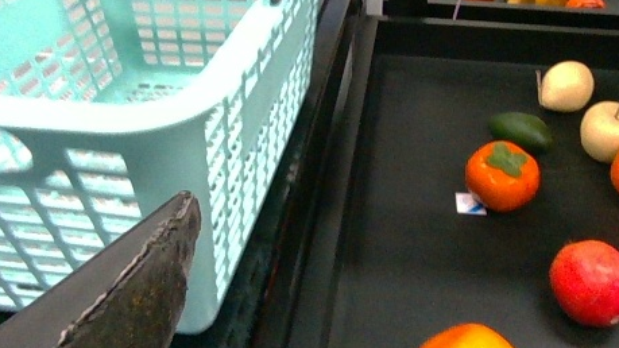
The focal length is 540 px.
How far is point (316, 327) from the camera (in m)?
0.430
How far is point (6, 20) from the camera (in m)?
0.429
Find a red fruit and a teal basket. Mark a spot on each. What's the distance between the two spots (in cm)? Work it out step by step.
Red fruit: at (594, 282), depth ≈ 49.5 cm
Teal basket: at (108, 41), depth ≈ 55.1 cm
Difference in the image plane ≈ 52.9 cm
Depth difference = 55.1 − 49.5 = 5.6 cm
Total distance = √(difference in the image plane² + depth difference²) = √(52.9² + 5.6²) = 53.2 cm
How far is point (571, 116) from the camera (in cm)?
82.8
